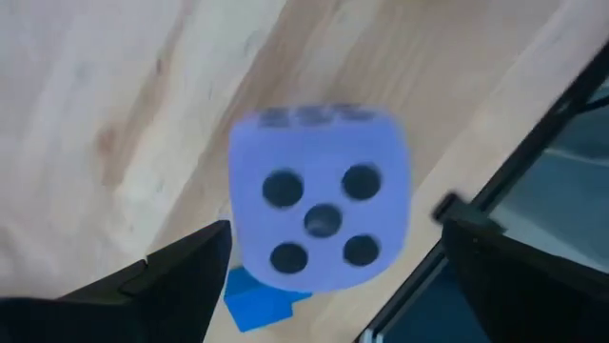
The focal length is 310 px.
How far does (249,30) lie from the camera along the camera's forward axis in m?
0.180

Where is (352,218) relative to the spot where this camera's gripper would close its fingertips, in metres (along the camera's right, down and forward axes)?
(0.010, 0.000, 0.028)

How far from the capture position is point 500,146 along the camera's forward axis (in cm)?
21.9

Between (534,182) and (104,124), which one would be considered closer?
(104,124)

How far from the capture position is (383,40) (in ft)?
0.617

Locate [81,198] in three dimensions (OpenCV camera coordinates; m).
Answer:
(-0.151, 0.016, 0.204)

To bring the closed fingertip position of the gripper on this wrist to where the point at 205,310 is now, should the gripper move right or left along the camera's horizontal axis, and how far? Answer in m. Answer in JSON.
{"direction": "left", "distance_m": 0.039}

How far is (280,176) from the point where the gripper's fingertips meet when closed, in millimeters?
34

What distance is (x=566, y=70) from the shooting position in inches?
8.07

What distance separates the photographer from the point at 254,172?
130mm

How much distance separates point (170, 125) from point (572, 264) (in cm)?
19.9

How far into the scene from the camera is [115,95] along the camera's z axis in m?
0.185

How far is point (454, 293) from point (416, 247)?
0.207 feet

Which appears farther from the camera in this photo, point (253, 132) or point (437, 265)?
point (437, 265)

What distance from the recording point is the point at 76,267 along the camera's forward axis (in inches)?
8.70

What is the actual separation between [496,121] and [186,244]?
8.51 inches

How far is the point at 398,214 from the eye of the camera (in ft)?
0.452

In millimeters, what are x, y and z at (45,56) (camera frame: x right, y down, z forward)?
(-150, -68, 175)

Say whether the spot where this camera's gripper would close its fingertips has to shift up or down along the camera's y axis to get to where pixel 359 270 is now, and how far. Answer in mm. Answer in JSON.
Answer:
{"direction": "down", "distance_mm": 27}

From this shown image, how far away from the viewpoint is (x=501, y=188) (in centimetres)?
23.1

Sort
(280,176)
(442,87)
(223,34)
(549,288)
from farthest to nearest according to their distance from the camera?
1. (442,87)
2. (223,34)
3. (280,176)
4. (549,288)

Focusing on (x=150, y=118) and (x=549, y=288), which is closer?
(x=549, y=288)

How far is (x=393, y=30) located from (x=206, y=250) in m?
0.169

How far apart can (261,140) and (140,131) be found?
10.7 cm

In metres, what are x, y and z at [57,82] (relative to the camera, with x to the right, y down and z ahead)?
(-0.147, -0.054, 0.180)

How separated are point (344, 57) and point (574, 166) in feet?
0.639

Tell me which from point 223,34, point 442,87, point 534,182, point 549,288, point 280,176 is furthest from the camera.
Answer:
point 534,182
